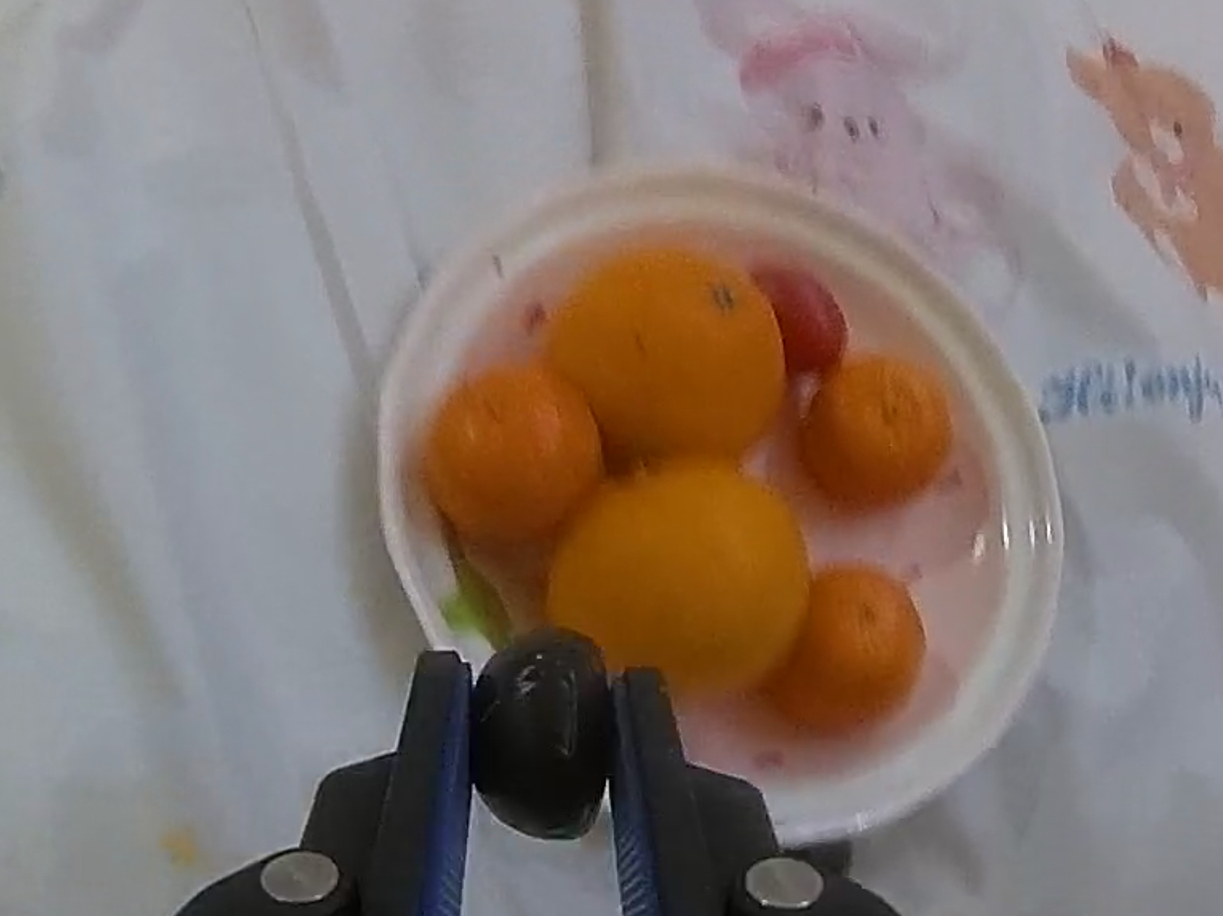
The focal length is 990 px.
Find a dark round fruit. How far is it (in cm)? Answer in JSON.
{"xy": [542, 728], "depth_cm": 10.8}
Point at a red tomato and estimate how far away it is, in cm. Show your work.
Position in the image: (809, 315)
Edge pixels: (787, 267), (826, 371)
Size in pixels = sqrt((826 - 787)^2 + (371 - 267)^2) = 111 px
Physical size: about 3.3 cm
Distance from the camera = focal length * physical size / size in pixels = 990 * 3.3 / 111 = 29.4 cm
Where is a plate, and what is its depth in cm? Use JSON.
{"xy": [977, 547], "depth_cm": 27.5}
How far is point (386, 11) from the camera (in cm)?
31.0
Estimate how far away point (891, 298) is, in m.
0.297
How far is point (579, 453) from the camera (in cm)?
23.4
